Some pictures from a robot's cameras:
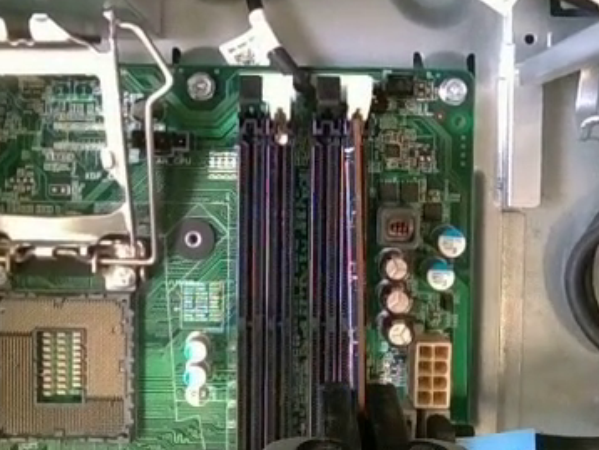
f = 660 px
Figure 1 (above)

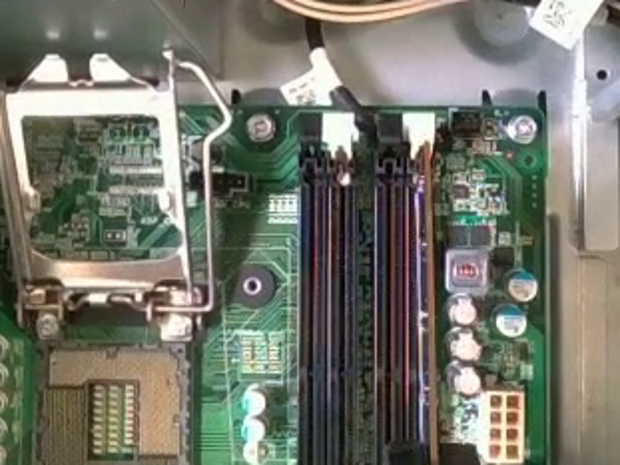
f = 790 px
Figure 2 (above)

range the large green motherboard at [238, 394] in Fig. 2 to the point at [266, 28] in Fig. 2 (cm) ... 10.4
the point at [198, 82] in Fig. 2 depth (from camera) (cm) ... 21.8
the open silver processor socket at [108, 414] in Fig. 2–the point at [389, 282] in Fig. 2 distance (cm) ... 8.5
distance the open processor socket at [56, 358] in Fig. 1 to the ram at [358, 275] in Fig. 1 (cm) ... 9.1
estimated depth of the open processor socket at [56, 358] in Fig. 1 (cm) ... 19.3
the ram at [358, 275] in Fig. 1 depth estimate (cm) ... 17.8
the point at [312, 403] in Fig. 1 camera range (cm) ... 18.5
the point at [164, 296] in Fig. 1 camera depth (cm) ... 19.2
